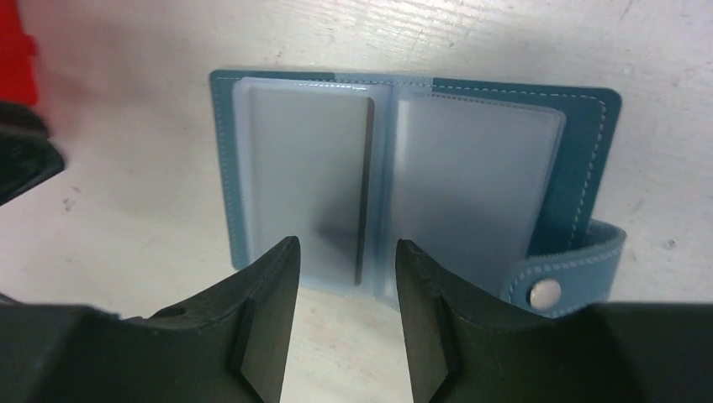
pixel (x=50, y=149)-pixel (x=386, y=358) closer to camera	Pixel (x=50, y=149).
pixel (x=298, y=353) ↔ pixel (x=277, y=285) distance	13.2 centimetres.
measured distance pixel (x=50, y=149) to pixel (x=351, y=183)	10.6 centimetres.
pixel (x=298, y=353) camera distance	21.6 centimetres.
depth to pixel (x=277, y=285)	10.2 centimetres.
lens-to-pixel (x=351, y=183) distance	16.1 centimetres.
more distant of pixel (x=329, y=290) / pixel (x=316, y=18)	Pixel (x=329, y=290).
